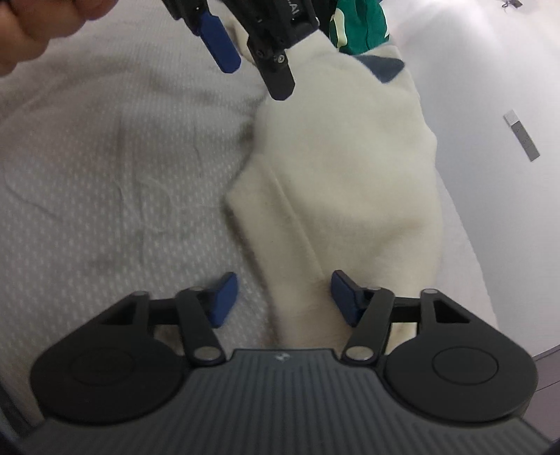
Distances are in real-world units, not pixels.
**Point (437, 329) and point (450, 76): distance?**
I'd say 2.11 m.

**How far from the camera would you say point (450, 76) is?**
Around 1.43 m.

**How far back from the lens is point (437, 329)?**
It's about 0.06 m away.

